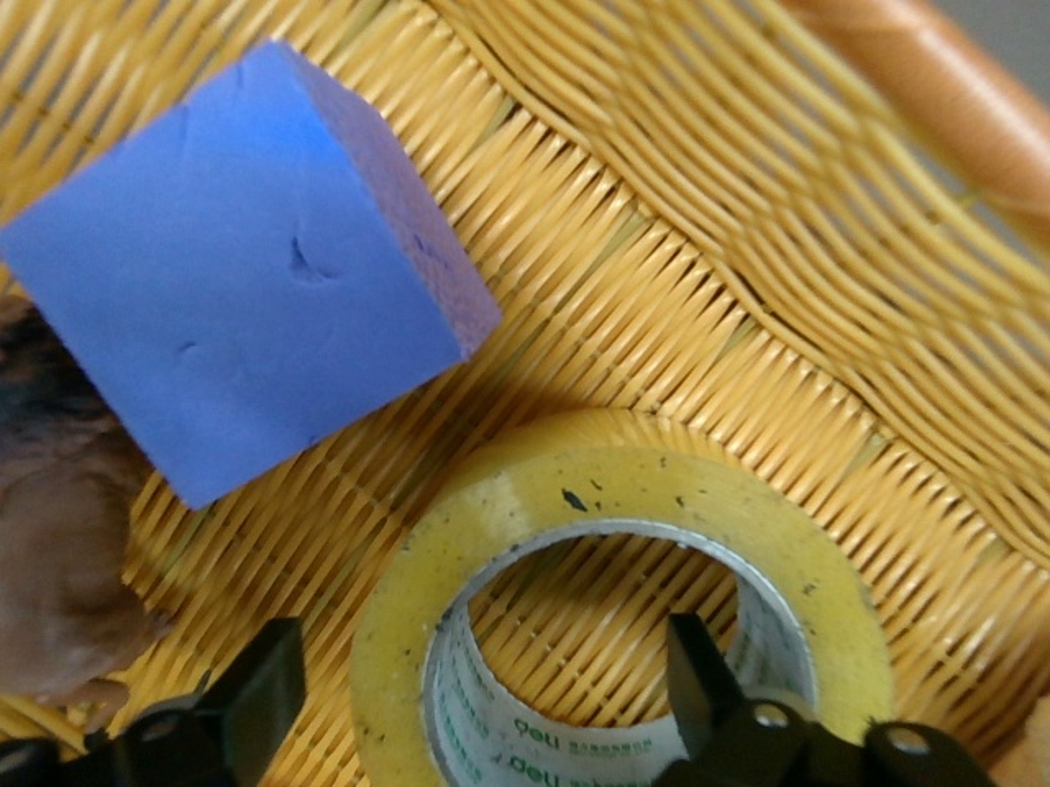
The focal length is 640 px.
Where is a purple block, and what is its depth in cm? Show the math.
Location: (253, 274)
Endpoints: (149, 125), (355, 419)
Size in pixels = √((355 - 149)² + (419 - 125)²) = 359 px
Physical size ≈ 5.8 cm
Distance = focal length · physical size / size in pixels = 640 · 5.8 / 359 = 10.3 cm
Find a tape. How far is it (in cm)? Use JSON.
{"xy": [593, 471], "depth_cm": 12.4}
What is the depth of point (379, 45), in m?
0.157
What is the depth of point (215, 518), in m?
0.174
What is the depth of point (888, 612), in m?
0.173
